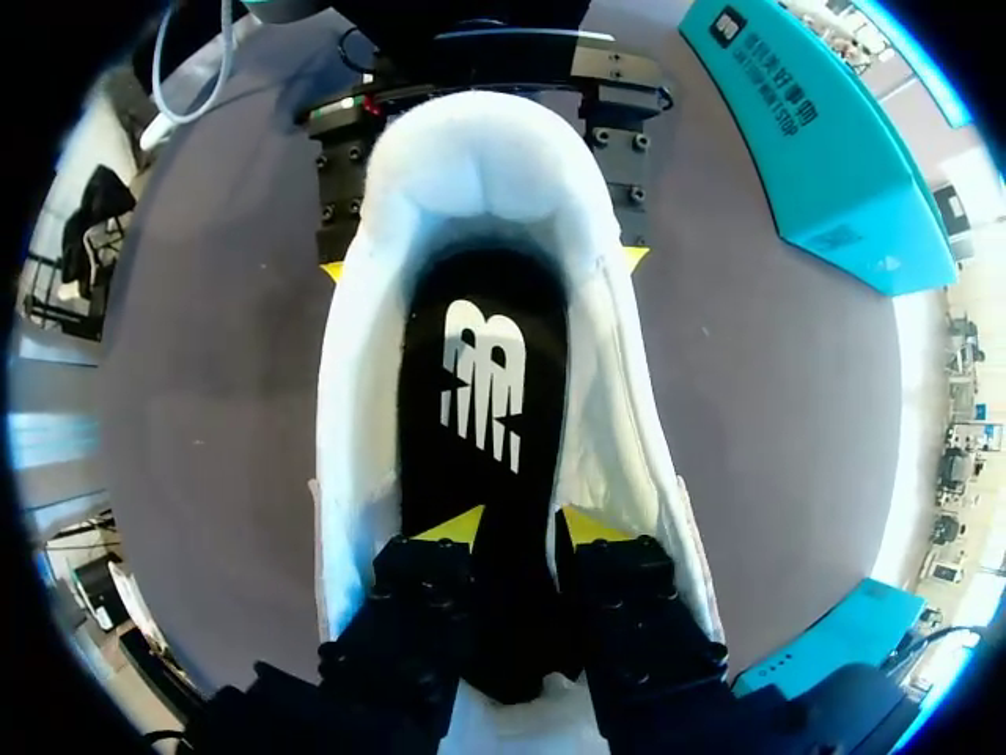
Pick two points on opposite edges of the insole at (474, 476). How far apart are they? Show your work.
Real size ≈ 5.6 cm
Endpoints: (401, 476), (554, 476)
Size in pixels = 554 − 401 = 153 px
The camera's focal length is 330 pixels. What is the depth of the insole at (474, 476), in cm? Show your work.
Depth = focal length × real size / size in pixels = 330 × 5.6 / 153 = 12.1 cm
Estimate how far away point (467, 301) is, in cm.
11.2
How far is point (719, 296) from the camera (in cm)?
17.7
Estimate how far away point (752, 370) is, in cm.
17.9
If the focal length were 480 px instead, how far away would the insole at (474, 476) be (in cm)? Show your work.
Depth = focal length × real size / size in pixels = 480 × 5.6 / 153 = 17.6 cm
